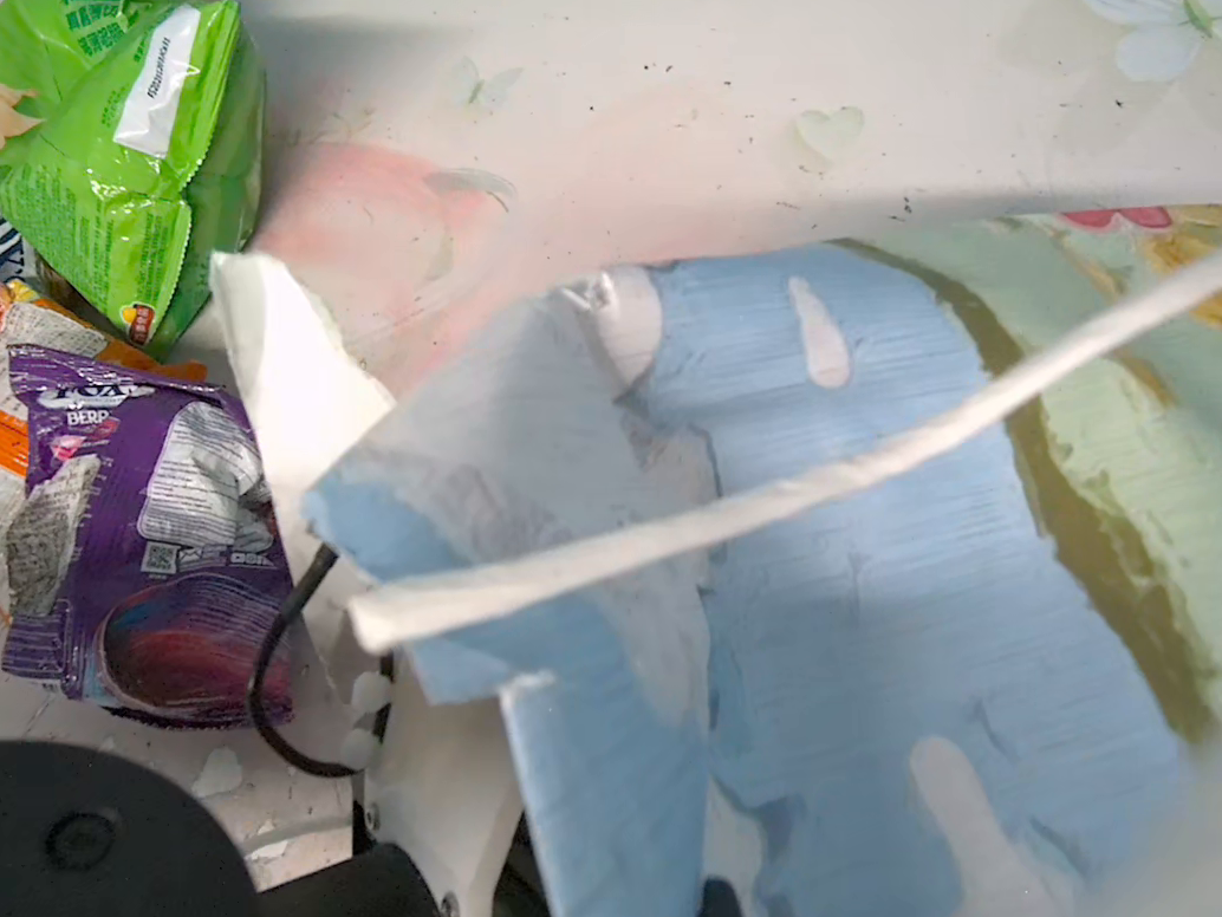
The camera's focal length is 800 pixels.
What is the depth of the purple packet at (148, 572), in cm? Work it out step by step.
Actual size ≈ 13.3 cm
Endpoints: (145, 720), (154, 374)
Apparent size = √((154 − 145)² + (720 − 374)²) = 346 px
Depth = focal length × actual size / apparent size = 800 × 13.3 / 346 = 30.8 cm
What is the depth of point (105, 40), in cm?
37.8
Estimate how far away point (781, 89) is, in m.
0.419
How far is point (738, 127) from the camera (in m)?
0.414
